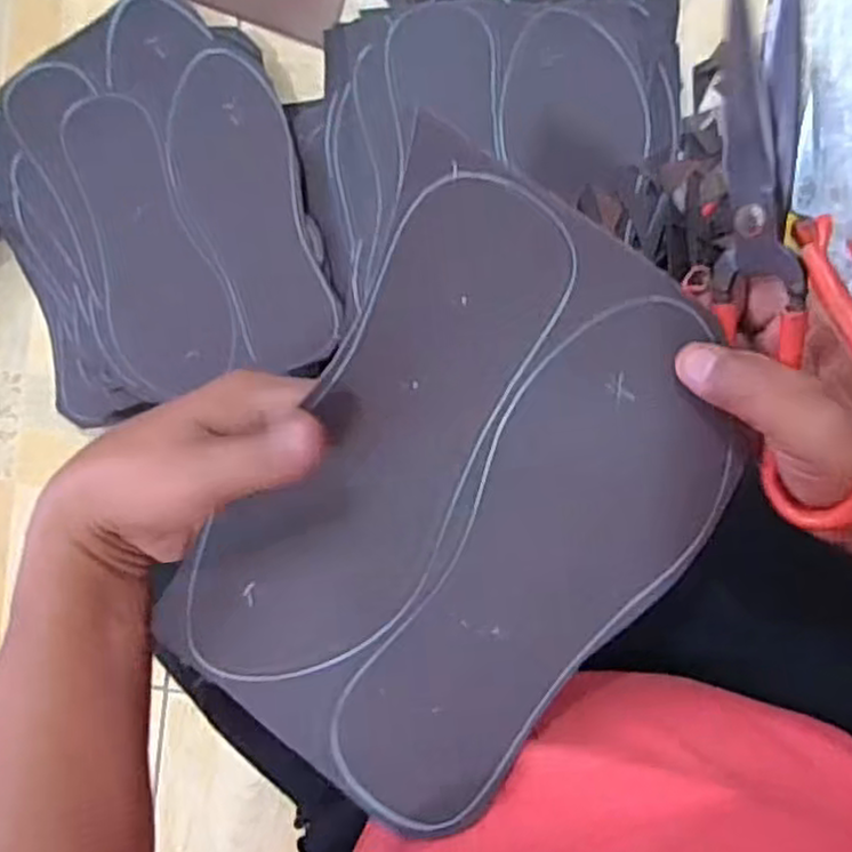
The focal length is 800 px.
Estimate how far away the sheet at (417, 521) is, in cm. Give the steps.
Edge pixels: (622, 241), (293, 754)
Physical span ≈ 25.5 cm
Span in the image = √((622 - 293)² + (754 - 241)²) = 609 px
Distance from the camera = focal length · physical span / span in the image = 800 · 25.5 / 609 = 33.5 cm
